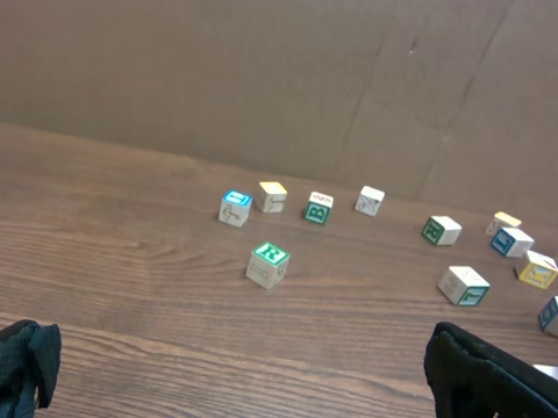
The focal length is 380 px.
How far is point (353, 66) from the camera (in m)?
0.535
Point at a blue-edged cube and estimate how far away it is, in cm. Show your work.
Location: (512, 243)
Edges: (500, 253), (521, 231)
Size in pixels = √((521 − 500)² + (253 − 231)²) = 30 px
Real size ≈ 3.9 cm
Distance = focal length × real size ÷ size in pixels = 380 × 3.9 ÷ 30 = 49.4 cm
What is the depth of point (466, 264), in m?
0.476
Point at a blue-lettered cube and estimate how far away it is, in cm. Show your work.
Location: (235, 201)
Edges: (230, 224), (239, 193)
Size in pixels = √((239 − 230)² + (224 − 193)²) = 32 px
Real size ≈ 4.0 cm
Distance = focal length × real size ÷ size in pixels = 380 × 4.0 ÷ 32 = 47.5 cm
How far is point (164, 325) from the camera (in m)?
0.312
